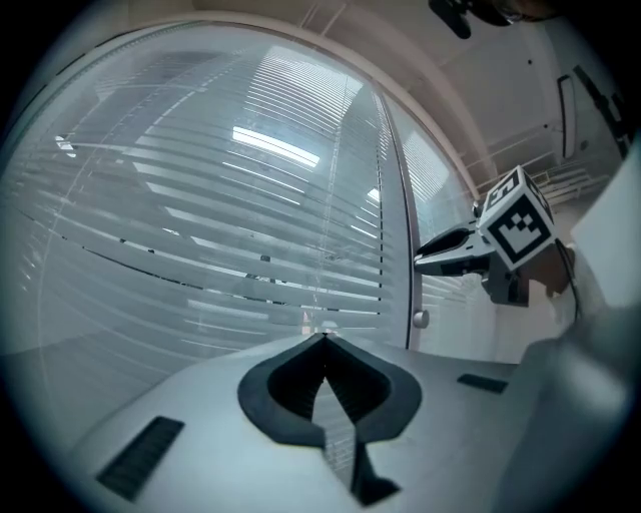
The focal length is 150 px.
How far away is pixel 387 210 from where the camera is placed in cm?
28.3

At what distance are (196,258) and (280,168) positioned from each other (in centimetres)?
15.6

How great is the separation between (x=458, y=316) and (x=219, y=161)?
0.72 meters

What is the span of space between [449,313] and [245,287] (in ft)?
1.73

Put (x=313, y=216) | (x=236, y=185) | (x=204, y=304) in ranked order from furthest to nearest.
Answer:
(x=313, y=216)
(x=236, y=185)
(x=204, y=304)

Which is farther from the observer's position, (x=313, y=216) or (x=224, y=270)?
(x=313, y=216)

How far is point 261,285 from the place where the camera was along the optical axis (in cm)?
15.4

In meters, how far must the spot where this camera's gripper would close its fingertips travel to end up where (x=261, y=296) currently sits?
0.08

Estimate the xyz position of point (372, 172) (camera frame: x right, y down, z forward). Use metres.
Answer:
(0.106, -0.180, 0.289)

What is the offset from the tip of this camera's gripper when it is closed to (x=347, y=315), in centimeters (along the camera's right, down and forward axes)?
(2.6, 2.6, 8.7)

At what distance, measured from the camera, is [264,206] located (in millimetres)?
172

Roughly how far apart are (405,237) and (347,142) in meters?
0.23

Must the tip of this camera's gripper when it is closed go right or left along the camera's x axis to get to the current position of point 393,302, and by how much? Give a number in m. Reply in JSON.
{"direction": "right", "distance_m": 0.116}

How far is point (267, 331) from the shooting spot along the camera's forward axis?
147mm

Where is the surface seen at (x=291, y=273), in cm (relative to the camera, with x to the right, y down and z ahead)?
(-3.5, 1.9, 17.3)

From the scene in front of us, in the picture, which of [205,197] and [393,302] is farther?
[393,302]

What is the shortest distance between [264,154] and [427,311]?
35.3cm

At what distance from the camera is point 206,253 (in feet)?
0.44

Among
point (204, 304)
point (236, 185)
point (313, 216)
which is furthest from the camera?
point (313, 216)

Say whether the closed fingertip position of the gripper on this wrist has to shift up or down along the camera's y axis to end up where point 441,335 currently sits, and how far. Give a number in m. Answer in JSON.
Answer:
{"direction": "down", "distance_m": 0.159}

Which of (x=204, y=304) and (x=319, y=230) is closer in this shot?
(x=204, y=304)

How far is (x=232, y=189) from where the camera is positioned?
156 mm

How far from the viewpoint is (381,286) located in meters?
0.24

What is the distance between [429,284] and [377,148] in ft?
1.19

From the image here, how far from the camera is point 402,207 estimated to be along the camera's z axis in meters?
0.28

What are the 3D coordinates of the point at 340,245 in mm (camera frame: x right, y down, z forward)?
(25, -16, 213)

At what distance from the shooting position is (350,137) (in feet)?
0.93
